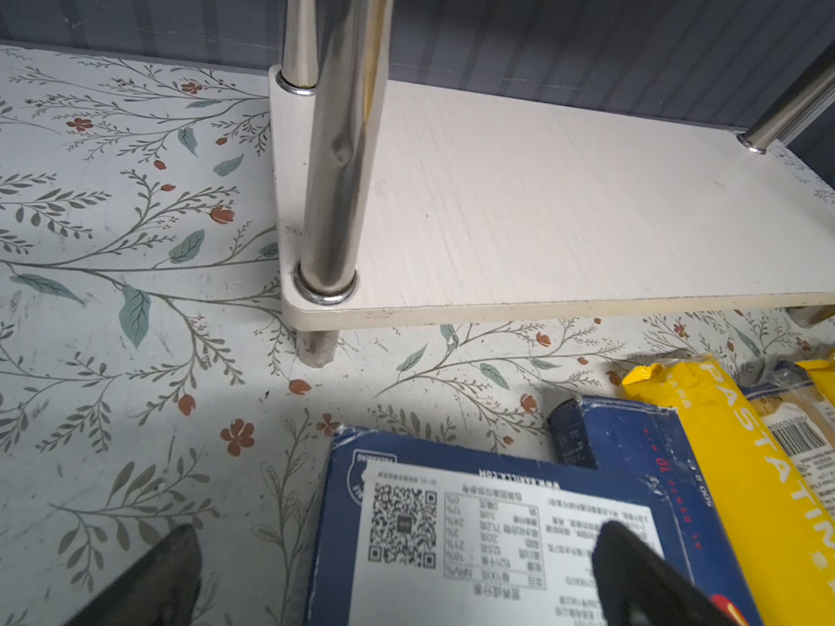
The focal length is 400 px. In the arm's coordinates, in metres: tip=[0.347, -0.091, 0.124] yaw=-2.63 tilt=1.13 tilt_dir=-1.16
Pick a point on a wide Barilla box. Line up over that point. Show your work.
Wide Barilla box: pixel (454, 582)
Where the gripper would land: (368, 572)
Offset right in the image ≈ 0.027 m
Offset up in the image ≈ -0.001 m
Image right, in the arm's axes = (cos(yaw), sin(yaw)) = (cos(-2.63), sin(-2.63)) = (-0.872, -0.490)
Image up, in the arm's axes = (-sin(yaw), cos(yaw)) = (0.490, -0.872)
Move = offset right × image right + offset up × image up = 0.027 × (-0.872, -0.490) + (-0.001) × (0.490, -0.872) = (-0.024, -0.012) m
Target = tip + move = (0.347, -0.091) + (-0.024, -0.012) = (0.323, -0.103) m
Distance to move = √((-0.024)² + (-0.012)²) = 0.027 m
Lined up before the move (within 0.02 m)? 0.027 ≥ 0.02, so no
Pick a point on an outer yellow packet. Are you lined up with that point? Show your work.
Outer yellow packet: pixel (825, 607)
Where the gripper would land: (368, 572)
Offset right in the image ≈ 0.242 m
Offset up in the image ≈ -0.004 m
Image right, in the arm's axes = (cos(yaw), sin(yaw)) = (cos(-2.63), sin(-2.63)) = (-0.872, -0.490)
Image up, in the arm's axes = (-sin(yaw), cos(yaw)) = (0.490, -0.872)
Move = offset right × image right + offset up × image up = 0.242 × (-0.872, -0.490) + (-0.004) × (0.490, -0.872) = (-0.213, -0.115) m
Target = tip + move = (0.347, -0.091) + (-0.213, -0.115) = (0.134, -0.206) m
Distance to move = √((-0.213)² + (-0.115)²) = 0.242 m
Lined up (within 0.02 m)? 0.242 ≥ 0.02, so no
